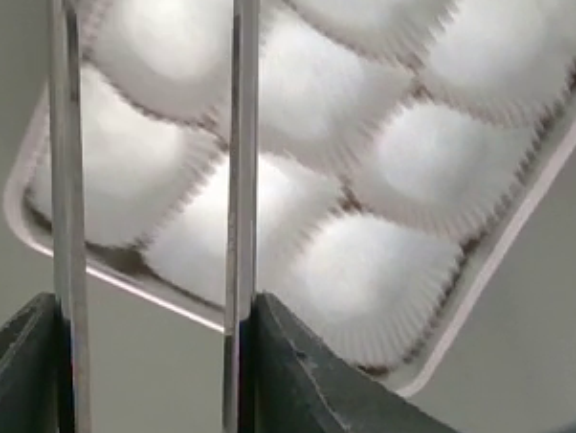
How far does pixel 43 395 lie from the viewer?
0.11 metres

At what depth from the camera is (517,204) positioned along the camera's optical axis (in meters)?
0.31

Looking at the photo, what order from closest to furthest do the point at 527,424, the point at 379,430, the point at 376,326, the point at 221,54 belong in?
the point at 379,430
the point at 221,54
the point at 376,326
the point at 527,424

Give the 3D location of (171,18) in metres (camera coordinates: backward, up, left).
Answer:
(-0.292, 0.078, 0.046)

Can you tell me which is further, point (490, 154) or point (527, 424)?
point (527, 424)

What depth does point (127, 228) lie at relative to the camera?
1.016 feet

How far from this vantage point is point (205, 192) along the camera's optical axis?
31.0cm

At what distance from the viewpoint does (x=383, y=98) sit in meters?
0.31

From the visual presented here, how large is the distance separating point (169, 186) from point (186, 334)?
0.276ft

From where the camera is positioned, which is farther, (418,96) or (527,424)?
(527,424)

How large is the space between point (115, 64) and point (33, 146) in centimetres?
4.7

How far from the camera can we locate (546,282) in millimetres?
374

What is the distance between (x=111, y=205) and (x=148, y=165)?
0.02 m

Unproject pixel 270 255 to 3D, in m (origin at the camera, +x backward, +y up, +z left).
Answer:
(-0.333, -0.017, 0.008)

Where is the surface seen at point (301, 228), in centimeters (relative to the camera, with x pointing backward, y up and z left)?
(-32.8, -0.5, -0.5)

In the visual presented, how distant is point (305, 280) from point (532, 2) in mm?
148

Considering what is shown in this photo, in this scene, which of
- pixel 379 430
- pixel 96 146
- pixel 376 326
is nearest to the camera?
pixel 379 430

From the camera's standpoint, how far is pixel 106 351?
35.7 centimetres

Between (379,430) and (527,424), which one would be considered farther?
(527,424)

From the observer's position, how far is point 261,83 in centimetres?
30.1

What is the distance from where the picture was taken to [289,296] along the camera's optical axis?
34.2 cm

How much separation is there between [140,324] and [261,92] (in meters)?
0.13

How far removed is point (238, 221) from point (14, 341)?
0.21m
